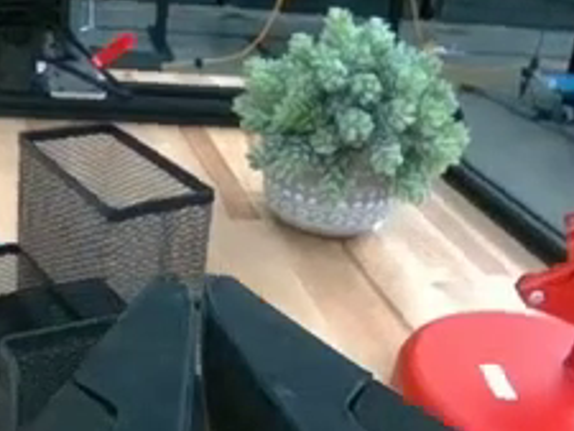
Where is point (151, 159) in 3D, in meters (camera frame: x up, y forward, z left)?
(0.027, 0.395, 0.066)

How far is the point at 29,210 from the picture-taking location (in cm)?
40.8

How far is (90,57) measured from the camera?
0.764 m

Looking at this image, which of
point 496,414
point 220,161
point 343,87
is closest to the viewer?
point 496,414

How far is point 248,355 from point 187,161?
23.88 inches

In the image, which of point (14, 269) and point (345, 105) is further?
point (345, 105)

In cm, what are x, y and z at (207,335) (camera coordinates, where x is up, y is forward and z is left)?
(-1.3, 9.5, 0.9)

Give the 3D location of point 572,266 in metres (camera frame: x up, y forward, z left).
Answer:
(-0.022, 0.413, -0.128)

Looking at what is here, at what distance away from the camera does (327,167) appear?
53.6 cm

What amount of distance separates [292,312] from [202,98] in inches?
14.38

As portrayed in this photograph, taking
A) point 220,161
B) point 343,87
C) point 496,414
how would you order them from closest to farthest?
point 496,414 → point 343,87 → point 220,161

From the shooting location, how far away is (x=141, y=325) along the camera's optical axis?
8.7 centimetres

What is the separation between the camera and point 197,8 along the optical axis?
475.6 cm

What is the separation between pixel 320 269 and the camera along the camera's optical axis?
0.549 meters

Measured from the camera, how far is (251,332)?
3.52 inches

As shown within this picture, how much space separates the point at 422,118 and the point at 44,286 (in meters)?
0.256

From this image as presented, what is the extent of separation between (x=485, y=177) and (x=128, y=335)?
0.653 m

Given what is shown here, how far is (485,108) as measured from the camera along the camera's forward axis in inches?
169.89

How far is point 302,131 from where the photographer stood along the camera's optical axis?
0.535m

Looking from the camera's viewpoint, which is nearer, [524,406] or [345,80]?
[524,406]

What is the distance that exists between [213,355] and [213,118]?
0.703 metres

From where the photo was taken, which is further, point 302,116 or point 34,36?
point 34,36
